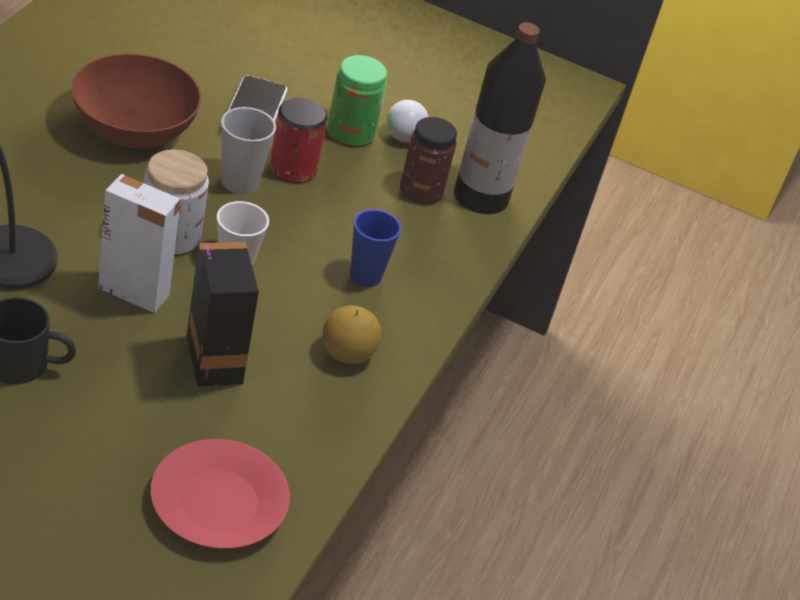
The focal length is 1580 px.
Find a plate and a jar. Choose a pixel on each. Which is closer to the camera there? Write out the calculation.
Plate: at (220, 493), depth ~ 191.9 cm
Jar: at (428, 160), depth ~ 233.4 cm
Comparison: 191.9 < 233.4
Closer: plate
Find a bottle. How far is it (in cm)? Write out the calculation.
Pixel: (501, 125)
Edges: (475, 109), (531, 126)
Size in the image = sqrt((531 - 475)**2 + (126 - 109)**2) = 59 px
Actual size ~ 8.6 cm
Distance = focal length * actual size / size in the image = 1580 * 8.6 / 59 = 230.3 cm
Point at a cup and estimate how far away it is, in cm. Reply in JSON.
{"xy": [242, 225], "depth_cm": 222.7}
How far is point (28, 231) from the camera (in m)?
2.168
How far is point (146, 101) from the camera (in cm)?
243.5
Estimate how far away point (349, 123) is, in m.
2.432
